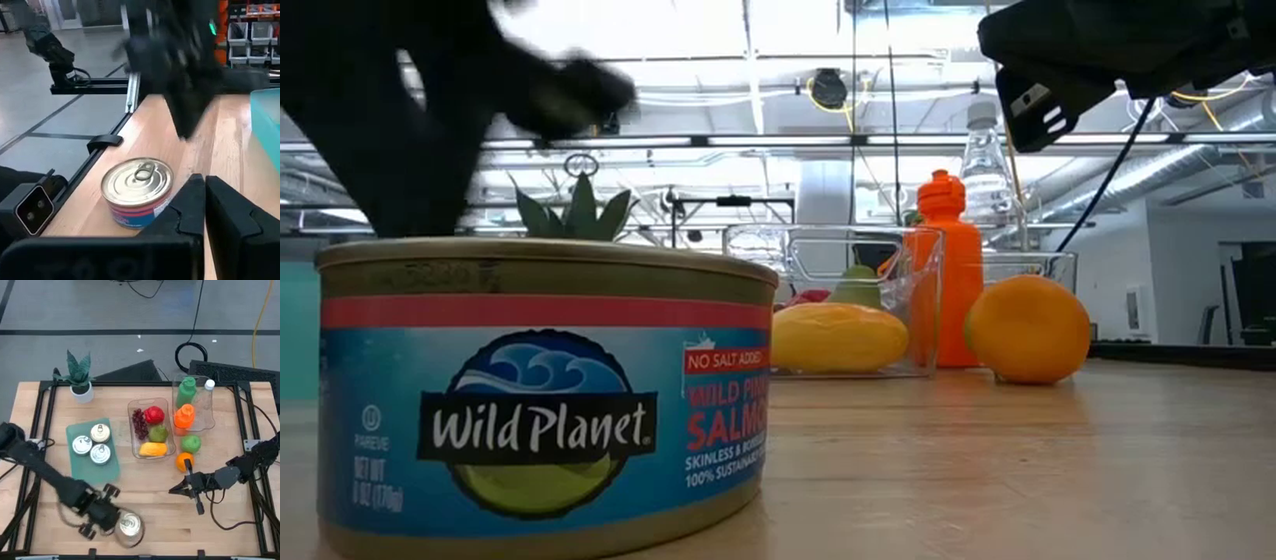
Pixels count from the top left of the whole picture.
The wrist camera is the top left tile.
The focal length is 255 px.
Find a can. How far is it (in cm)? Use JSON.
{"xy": [138, 191], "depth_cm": 28.9}
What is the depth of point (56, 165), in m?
1.813
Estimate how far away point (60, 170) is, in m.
1.754
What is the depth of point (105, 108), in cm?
261.6
